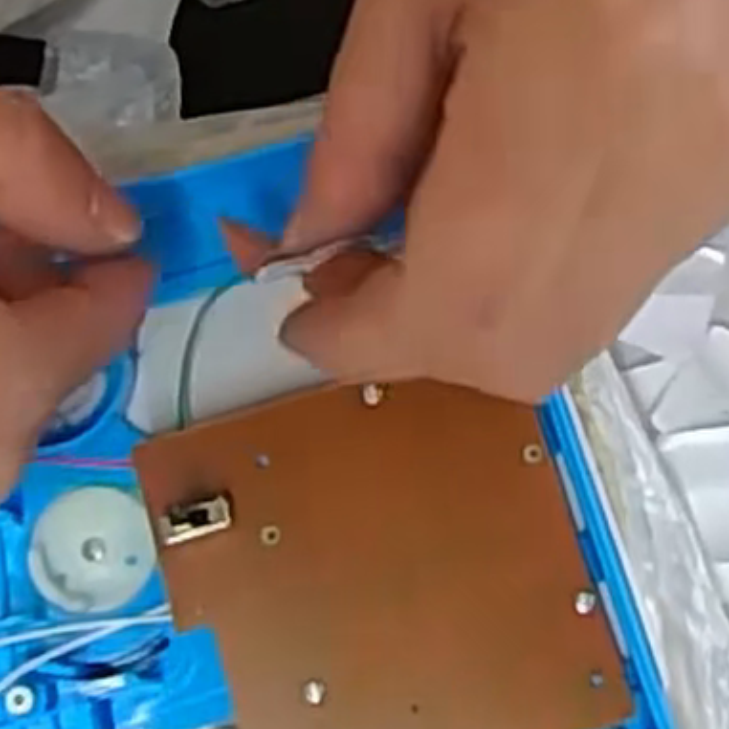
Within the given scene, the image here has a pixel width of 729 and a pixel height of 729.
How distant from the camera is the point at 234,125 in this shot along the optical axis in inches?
10.87

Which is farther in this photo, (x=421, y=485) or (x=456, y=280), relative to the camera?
(x=421, y=485)

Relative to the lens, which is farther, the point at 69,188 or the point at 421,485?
the point at 421,485

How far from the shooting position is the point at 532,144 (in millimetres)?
182

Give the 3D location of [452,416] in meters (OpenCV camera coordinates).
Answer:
(0.017, 0.010, 0.257)

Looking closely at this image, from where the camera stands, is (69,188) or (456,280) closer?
(456,280)

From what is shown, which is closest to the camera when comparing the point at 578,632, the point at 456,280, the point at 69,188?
the point at 456,280

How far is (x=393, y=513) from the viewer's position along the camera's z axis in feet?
0.834

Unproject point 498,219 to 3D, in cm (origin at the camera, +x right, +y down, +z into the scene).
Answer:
(1.9, -2.0, 18.7)

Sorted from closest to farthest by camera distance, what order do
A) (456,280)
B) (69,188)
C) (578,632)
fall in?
1. (456,280)
2. (69,188)
3. (578,632)

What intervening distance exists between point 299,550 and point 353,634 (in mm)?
18

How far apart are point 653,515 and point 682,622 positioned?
0.020m

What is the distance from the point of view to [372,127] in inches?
8.93

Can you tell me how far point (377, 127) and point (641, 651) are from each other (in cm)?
10.4

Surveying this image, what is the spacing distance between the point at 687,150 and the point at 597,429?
0.261 ft

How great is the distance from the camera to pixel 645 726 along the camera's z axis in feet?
0.797

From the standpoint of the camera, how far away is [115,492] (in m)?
0.265

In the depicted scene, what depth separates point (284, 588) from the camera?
0.823ft

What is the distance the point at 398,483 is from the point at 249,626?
3.7cm

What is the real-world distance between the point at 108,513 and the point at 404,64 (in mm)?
106

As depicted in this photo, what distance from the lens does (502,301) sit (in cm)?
19.4

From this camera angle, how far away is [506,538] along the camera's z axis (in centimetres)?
25.3

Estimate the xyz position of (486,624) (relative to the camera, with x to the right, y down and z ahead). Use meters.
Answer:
(0.022, 0.047, 0.250)
